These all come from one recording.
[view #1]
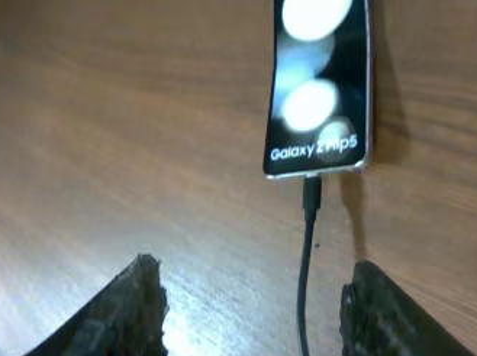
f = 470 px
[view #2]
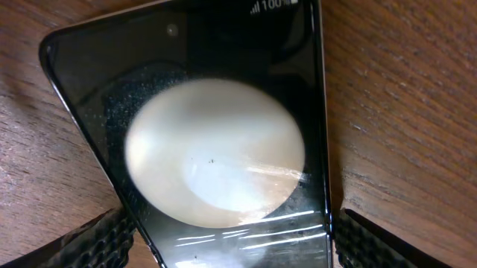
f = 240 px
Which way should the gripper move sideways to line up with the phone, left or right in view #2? Left
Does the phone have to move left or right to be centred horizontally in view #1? Left
